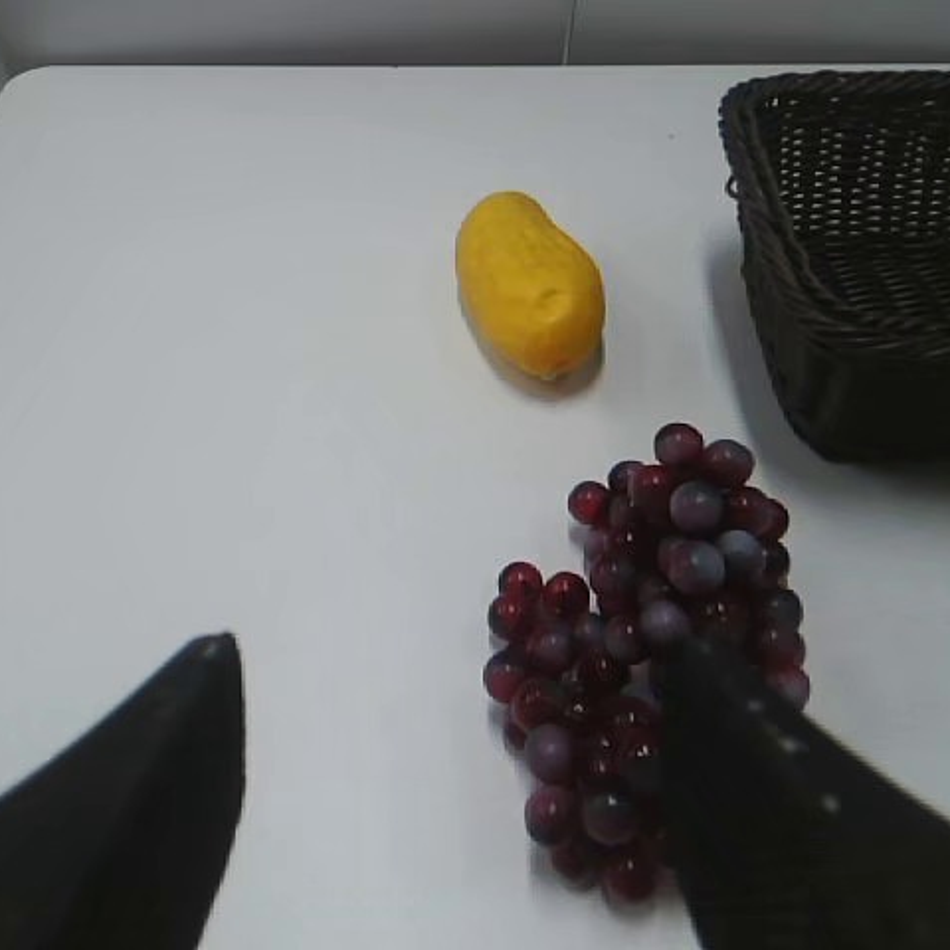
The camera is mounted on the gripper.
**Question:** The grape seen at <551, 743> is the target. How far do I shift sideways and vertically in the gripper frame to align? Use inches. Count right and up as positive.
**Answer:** 1.4, -5.1

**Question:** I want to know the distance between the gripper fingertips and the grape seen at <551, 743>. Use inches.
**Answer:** 8.4

